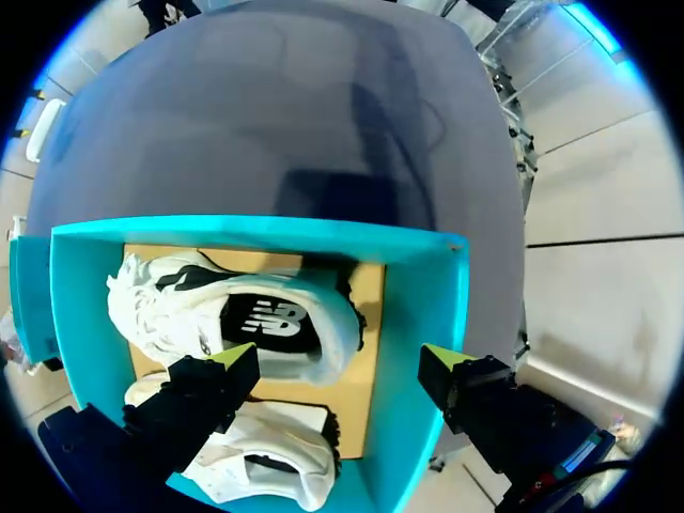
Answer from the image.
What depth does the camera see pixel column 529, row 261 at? About 887 mm from the camera.
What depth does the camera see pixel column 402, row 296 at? About 186 mm from the camera.
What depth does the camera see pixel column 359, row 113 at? About 246 mm from the camera.
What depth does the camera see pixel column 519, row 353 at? About 1012 mm from the camera.
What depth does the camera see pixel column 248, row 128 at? About 233 mm from the camera.
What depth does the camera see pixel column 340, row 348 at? About 111 mm from the camera.
